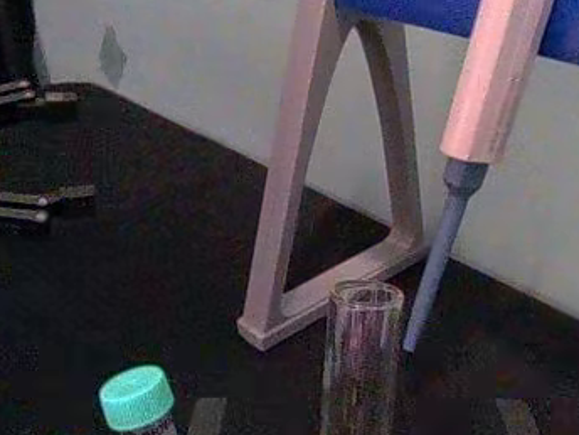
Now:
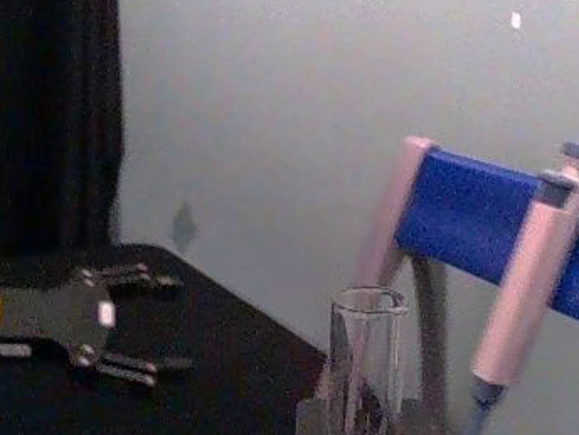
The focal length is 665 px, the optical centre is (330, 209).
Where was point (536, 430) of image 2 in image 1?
[525, 225]
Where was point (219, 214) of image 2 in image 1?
[147, 33]
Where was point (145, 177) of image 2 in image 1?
[60, 4]
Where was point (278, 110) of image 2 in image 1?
out of view
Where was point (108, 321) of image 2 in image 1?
out of view
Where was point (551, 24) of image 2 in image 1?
out of view
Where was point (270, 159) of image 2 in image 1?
out of view
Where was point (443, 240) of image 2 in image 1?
out of view
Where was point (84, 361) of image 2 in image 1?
out of view
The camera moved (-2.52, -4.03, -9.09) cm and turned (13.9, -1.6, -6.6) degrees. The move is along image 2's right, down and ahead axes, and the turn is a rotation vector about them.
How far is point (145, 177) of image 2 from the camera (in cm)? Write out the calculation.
In image 1: (60, 4)
Lens distortion: small
Without the rotation = (60, 4) rotated by (-13.9, 1.6, 6.6) degrees = (108, 146)
Disparity in x = 108 - 145 = -37 px
Pixels from centre = 108 - 330 = -222 px
Depth = (focal length × move right - pixels from centre × move ahead) / disparity = (665 × (-2.52) - (-222) × (-9.09)) / (-37) = (-1675.8 - 2017.98) / (-37) = -3693.78 / (-37) = 99.8 cm
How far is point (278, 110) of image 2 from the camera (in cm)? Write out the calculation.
In image 1: out of view, so can't triangulate
Estimated depth ≈ 73.9 cm
